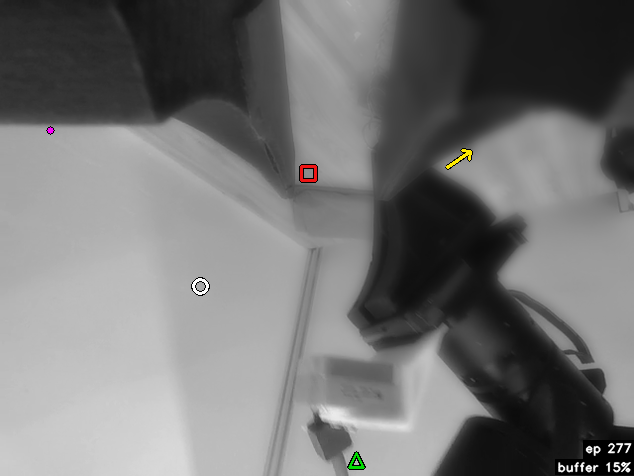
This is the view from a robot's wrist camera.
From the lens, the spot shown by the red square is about 77.0 cm away.
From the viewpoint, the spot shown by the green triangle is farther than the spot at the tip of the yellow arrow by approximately 17.2 cm.
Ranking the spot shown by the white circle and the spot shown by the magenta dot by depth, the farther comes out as the spot shown by the white circle.
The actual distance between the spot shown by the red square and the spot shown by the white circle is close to 34.1 cm.
